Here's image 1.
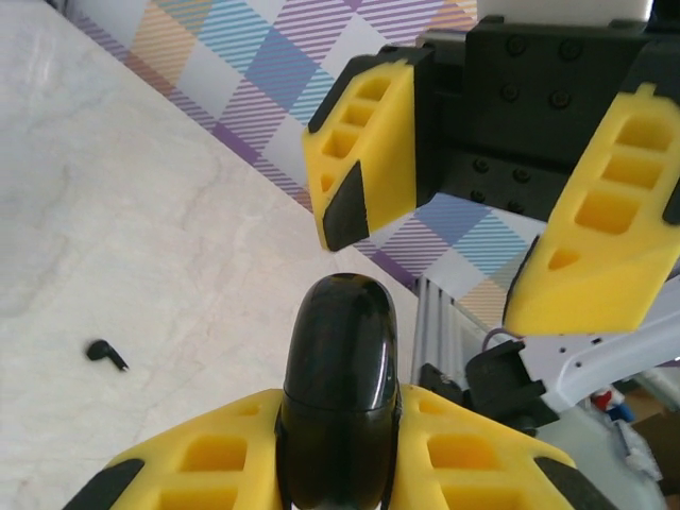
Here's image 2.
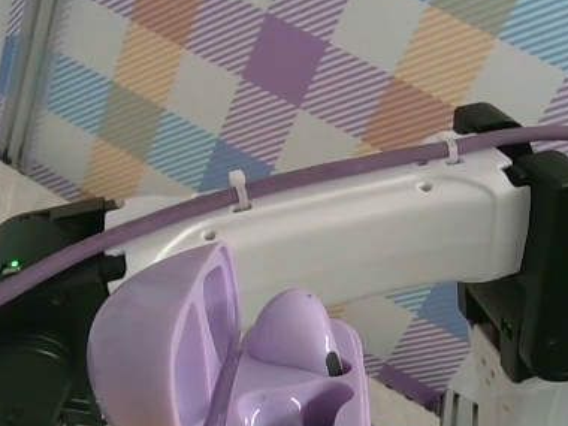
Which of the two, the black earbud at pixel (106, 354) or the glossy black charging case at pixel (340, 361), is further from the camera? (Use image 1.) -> the black earbud
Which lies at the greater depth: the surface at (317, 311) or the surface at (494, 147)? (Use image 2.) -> The surface at (494, 147) is the farther one.
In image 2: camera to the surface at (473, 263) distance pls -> Approximately 26 centimetres.
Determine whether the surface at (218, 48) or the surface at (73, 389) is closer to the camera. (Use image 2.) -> Looks like the surface at (73, 389).
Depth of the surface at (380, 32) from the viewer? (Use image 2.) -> 71 centimetres.
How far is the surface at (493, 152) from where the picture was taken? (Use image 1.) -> 16 centimetres, roughly.
